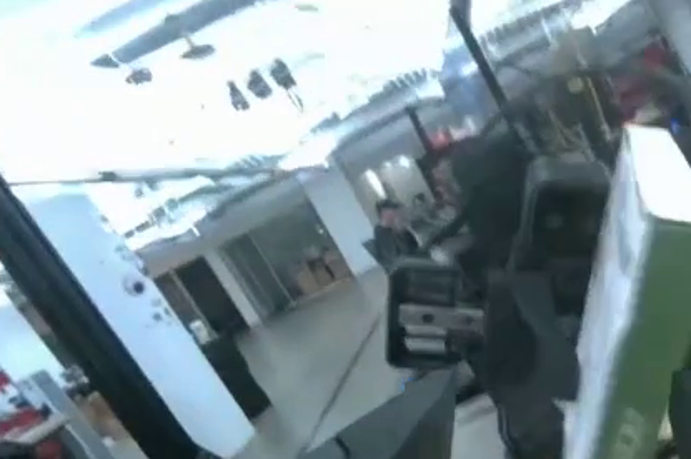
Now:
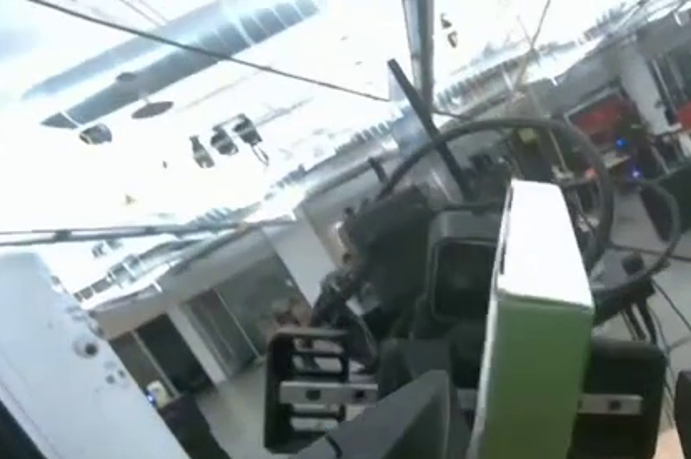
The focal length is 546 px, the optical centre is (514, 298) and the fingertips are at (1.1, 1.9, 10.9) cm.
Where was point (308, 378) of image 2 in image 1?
[421, 303]
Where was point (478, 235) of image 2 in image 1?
[575, 177]
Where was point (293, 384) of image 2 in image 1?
[409, 308]
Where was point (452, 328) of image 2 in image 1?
[549, 262]
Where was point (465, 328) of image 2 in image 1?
[563, 262]
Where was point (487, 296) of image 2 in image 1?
[593, 231]
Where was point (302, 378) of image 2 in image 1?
[416, 303]
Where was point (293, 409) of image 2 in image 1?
[407, 332]
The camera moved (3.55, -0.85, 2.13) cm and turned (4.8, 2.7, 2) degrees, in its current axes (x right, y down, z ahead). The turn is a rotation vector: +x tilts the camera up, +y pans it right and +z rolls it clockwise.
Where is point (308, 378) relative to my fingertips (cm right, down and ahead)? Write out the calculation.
In image 1: (421, 303)
Lens distortion: small
Without the rotation = (421, 303) rotated by (-4.8, -2.7, -2) degrees = (395, 353)
Shift in x = 395 − 308 = 87 px
Pixels from centre = 395 − 514 = -119 px
Depth = (focal length × move right − pixels from centre × move ahead) ÷ shift = (546 × 3.55 − (-119) × 2.13) ÷ 87 = (1938.3 − (-253.47)) ÷ 87 = 2191.77 ÷ 87 = 25.2 cm
Right of the camera = (x − centre x) × depth ÷ focal length = (308 − 514) × 25.2 ÷ 546 = -9.5 cm
Down from the camera = (y − centre y) × depth ÷ focal length = (378 − 298) × 25.2 ÷ 546 = 3.7 cm
From the fingertips = (right, down, depth) − fingertips = (-9.5, 3.7, 25.2) − (1.1, 1.9, 10.9) = (-10.6, 1.8, 14.3) cm
Between the fingers? no
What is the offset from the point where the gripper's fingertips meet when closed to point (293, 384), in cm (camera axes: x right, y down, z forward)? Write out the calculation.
In image 1: (409, 308)
Lens distortion: small
Without the rotation = (409, 308) rotated by (-4.8, -2.7, -2) degrees = (383, 358)
Shift in x = 383 − 293 = 90 px
Pixels from centre = 383 − 514 = -131 px
Depth = (focal length × move right − pixels from centre × move ahead) ÷ shift = (546 × 3.55 − (-131) × 2.13) ÷ 90 = (1938.3 − (-279.03)) ÷ 90 = 2217.33 ÷ 90 = 24.6 cm
Right of the camera = (x − centre x) × depth ÷ focal length = (293 − 514) × 24.6 ÷ 546 = -10.0 cm
Down from the camera = (y − centre y) × depth ÷ focal length = (384 − 298) × 24.6 ÷ 546 = 3.9 cm
From the fingertips = (right, down, depth) − fingertips = (-10.0, 3.9, 24.6) − (1.1, 1.9, 10.9) = (-11.1, 2.0, 13.7) cm
Between the fingers? no
